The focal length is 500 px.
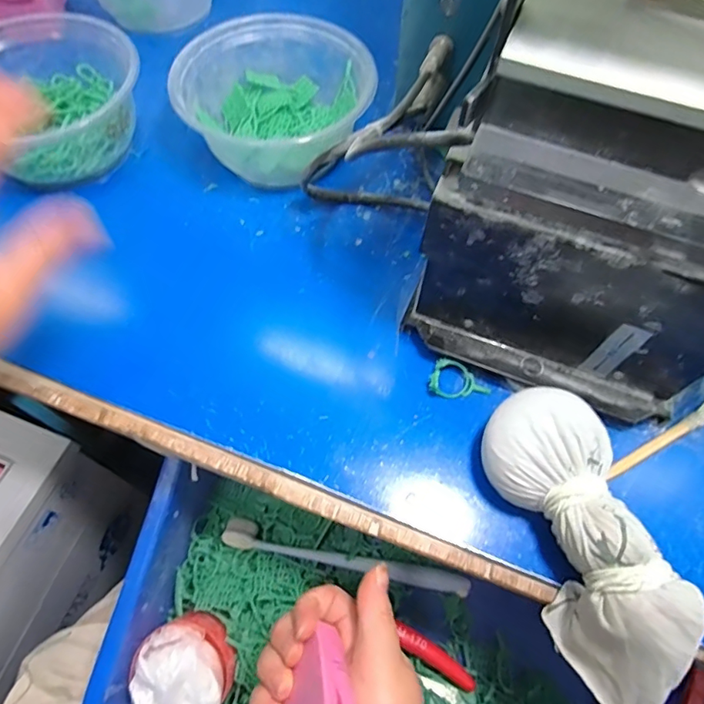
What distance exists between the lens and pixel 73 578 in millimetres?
510

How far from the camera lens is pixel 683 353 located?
0.794 feet

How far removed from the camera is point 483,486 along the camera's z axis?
27.1 centimetres

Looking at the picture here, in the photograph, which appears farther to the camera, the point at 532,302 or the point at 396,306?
the point at 396,306

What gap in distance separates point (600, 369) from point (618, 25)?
170mm

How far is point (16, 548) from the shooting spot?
0.417 meters

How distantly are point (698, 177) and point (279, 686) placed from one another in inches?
11.62

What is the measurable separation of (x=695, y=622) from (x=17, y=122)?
0.348 m

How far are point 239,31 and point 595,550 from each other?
39.8cm

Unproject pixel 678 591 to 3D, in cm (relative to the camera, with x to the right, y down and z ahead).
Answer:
(13.6, 10.0, 20.9)

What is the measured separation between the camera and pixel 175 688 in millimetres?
318

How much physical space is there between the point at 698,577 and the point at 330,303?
0.247 metres

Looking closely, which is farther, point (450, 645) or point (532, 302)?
point (450, 645)

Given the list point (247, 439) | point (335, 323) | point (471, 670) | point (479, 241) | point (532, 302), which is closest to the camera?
point (479, 241)

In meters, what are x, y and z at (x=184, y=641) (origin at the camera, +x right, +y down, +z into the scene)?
(-0.112, 0.193, 0.334)

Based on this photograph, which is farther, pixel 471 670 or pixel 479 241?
pixel 471 670

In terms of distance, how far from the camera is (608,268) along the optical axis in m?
0.209

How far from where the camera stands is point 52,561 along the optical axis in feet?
1.549

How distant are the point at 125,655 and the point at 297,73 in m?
0.433

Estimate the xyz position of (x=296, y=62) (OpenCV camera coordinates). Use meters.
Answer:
(-0.043, -0.224, 0.389)

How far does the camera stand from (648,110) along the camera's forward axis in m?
0.153

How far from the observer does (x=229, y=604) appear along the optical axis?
35.1cm

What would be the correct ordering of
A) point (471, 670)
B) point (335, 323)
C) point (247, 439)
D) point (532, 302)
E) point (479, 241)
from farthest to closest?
1. point (471, 670)
2. point (335, 323)
3. point (247, 439)
4. point (532, 302)
5. point (479, 241)
